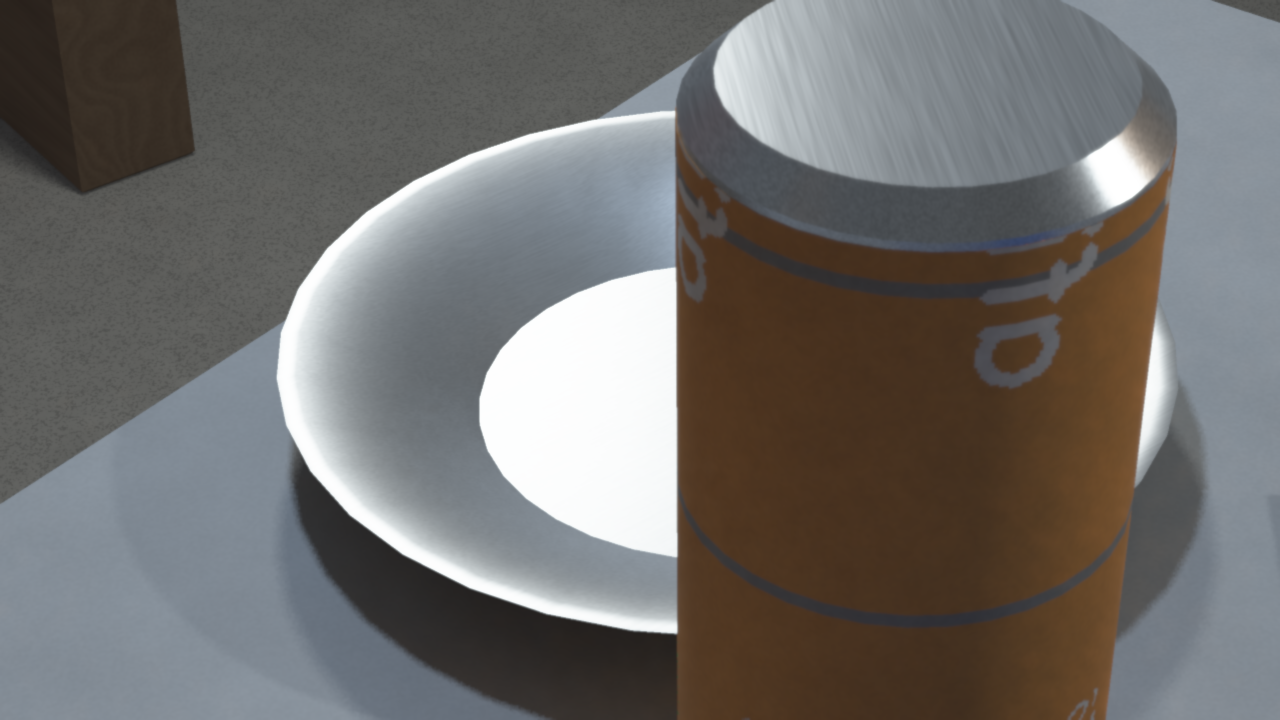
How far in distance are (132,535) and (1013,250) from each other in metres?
0.209

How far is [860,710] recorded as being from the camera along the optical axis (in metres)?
0.302

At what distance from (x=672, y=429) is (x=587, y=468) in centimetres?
1.7

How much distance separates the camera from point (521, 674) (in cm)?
40.6

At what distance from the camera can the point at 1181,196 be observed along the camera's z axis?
51.2cm

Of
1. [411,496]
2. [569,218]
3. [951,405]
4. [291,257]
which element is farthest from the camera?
[291,257]

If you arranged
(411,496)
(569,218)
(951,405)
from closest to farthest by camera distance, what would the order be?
1. (951,405)
2. (411,496)
3. (569,218)

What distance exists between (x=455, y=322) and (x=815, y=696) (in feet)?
0.580

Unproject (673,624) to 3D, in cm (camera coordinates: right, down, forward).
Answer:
(0.5, 3.8, 38.8)

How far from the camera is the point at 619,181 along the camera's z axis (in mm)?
495

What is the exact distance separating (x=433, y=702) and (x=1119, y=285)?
0.159 meters

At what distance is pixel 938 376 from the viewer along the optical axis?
0.274 meters

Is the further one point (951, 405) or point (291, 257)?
point (291, 257)

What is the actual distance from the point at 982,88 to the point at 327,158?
189.4 cm

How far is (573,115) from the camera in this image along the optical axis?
219.9 cm

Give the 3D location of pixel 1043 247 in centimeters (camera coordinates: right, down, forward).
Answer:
(4.0, -1.1, 26.7)

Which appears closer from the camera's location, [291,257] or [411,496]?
[411,496]

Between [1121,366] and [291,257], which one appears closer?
[1121,366]

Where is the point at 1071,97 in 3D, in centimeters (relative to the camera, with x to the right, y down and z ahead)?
(4.5, -2.7, 27.9)

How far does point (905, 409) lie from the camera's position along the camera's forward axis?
27.6 centimetres

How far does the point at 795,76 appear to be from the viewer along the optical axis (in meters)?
0.283

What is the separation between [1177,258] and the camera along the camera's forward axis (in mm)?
495

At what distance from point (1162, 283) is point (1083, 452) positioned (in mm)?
208
